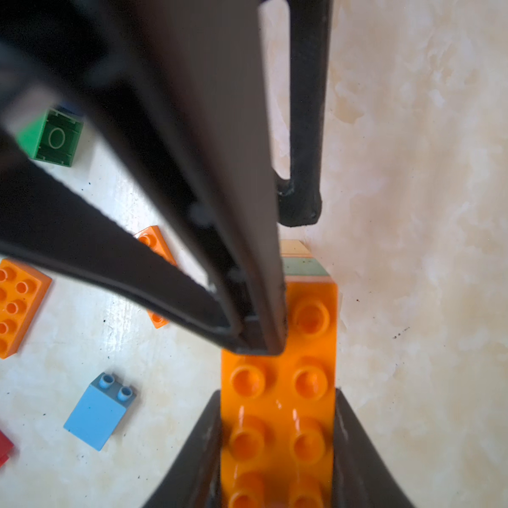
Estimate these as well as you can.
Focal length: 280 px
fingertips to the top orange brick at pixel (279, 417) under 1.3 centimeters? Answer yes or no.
No.

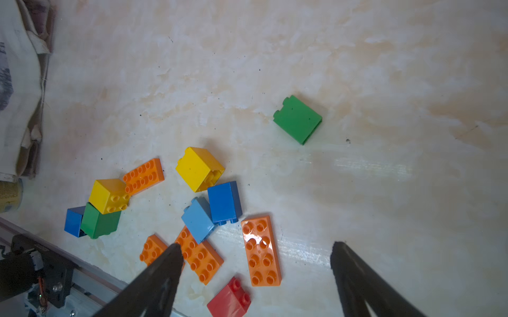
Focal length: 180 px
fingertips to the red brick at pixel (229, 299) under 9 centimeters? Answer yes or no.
No.

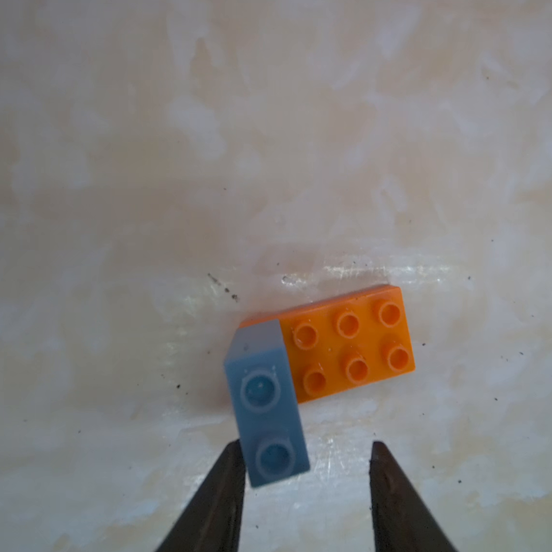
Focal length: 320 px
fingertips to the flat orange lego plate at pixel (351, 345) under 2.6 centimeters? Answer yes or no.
No.

